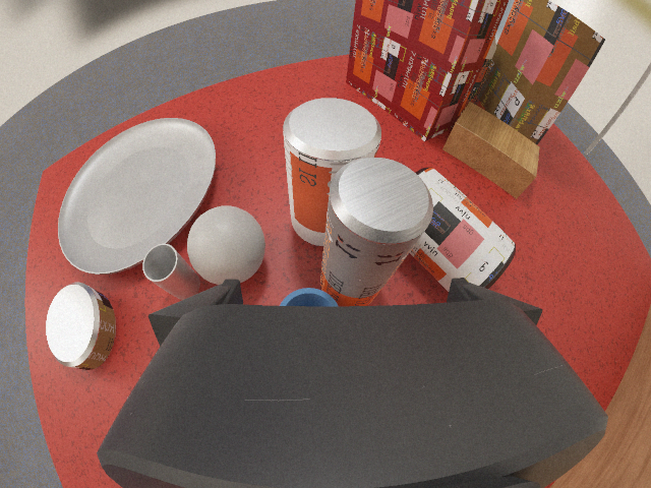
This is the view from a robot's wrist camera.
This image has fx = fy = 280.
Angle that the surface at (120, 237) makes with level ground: 0 degrees
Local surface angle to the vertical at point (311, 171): 0 degrees
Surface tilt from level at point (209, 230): 10 degrees
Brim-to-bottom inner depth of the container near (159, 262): 5 centimeters
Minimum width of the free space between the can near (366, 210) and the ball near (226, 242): 5 centimeters
